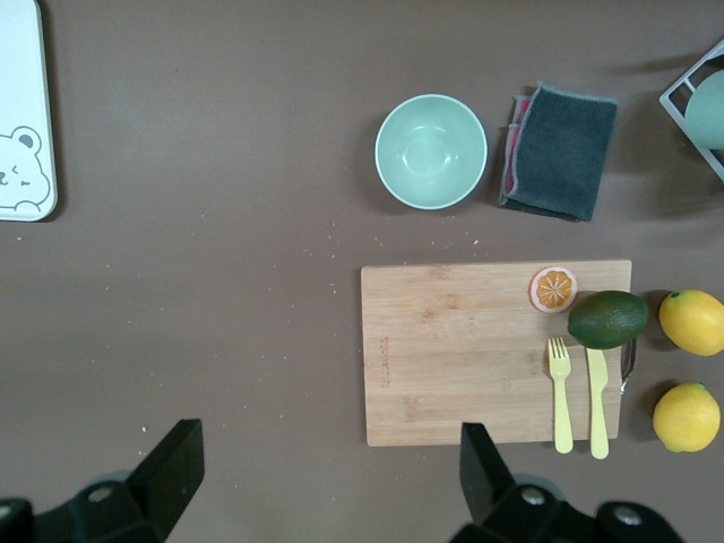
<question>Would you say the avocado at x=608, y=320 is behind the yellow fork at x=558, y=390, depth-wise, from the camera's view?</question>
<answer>no</answer>
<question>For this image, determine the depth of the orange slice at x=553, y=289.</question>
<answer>Looking through the camera, the orange slice at x=553, y=289 is about 52.6 cm away.</answer>
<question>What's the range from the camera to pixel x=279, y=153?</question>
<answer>The estimated depth of pixel x=279, y=153 from the camera is 52.1 cm.</answer>
